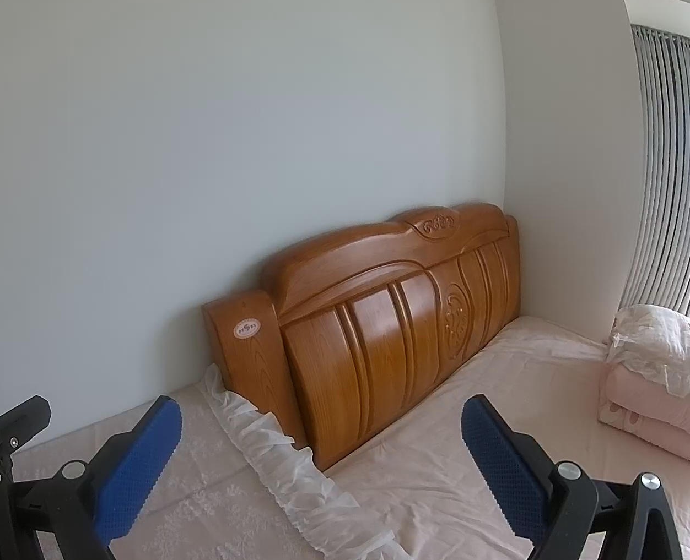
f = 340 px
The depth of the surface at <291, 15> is 25.0in.
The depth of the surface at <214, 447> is 20.5in.
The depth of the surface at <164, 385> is 25.8in.
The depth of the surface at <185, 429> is 22.0in.
